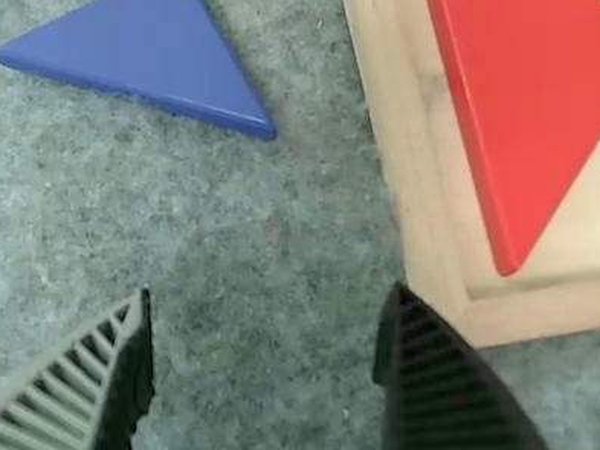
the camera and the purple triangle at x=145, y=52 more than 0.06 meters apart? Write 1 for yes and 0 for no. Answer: 1
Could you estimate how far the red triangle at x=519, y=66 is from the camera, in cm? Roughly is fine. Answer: ~13 centimeters
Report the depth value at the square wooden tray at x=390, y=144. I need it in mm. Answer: ~126 millimeters
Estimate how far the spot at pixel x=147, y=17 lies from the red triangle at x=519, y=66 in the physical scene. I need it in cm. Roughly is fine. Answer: ~7 centimeters
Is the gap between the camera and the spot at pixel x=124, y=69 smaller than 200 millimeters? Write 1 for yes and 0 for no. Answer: 1
